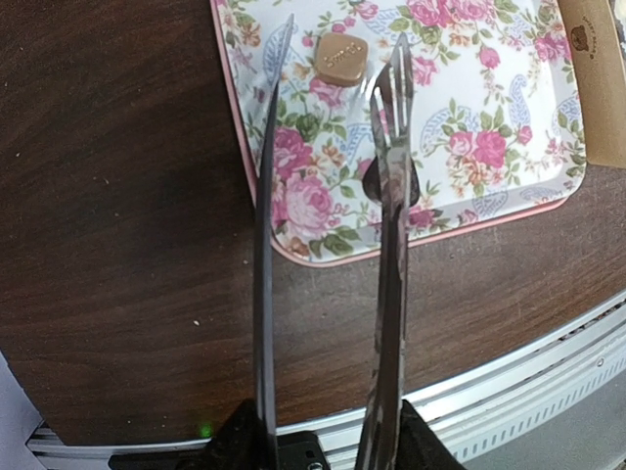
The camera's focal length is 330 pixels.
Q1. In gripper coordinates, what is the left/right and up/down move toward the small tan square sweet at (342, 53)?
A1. right: 8 millimetres and up: 113 millimetres

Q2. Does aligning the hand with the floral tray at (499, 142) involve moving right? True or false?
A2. true

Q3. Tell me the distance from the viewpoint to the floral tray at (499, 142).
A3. 176 millimetres

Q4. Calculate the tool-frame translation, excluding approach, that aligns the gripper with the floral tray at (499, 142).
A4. right: 107 millimetres and up: 71 millimetres

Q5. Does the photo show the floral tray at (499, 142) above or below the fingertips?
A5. above

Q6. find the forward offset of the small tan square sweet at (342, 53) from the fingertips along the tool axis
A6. 109 millimetres

